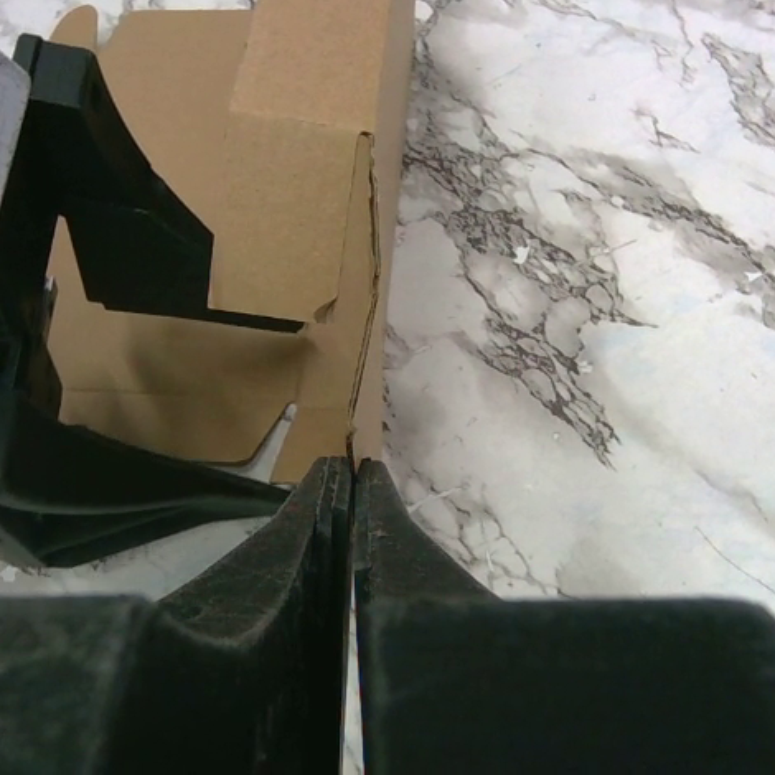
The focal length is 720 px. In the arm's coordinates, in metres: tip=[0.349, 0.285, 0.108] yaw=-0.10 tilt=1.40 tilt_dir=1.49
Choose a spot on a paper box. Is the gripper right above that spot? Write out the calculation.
Paper box: at (297, 167)
Where the gripper would land: (394, 587)
Gap right in the image ≈ -0.009 m
Gap up in the image ≈ 0.056 m
Image right, in the arm's axes = (cos(yaw), sin(yaw)) = (cos(-0.10), sin(-0.10)) = (0.995, -0.100)
Image up, in the arm's axes = (-sin(yaw), cos(yaw)) = (0.100, 0.995)
Move = gap right × image right + gap up × image up = -0.009 × (0.995, -0.100) + 0.056 × (0.100, 0.995) = (-0.003, 0.057) m
Target = tip + move = (0.349, 0.285) + (-0.003, 0.057) = (0.346, 0.342) m
Length of the move = √((-0.003)² + 0.057²) = 0.057 m
Lined up (within 0.02 m)? 0.057 ≥ 0.02, so no
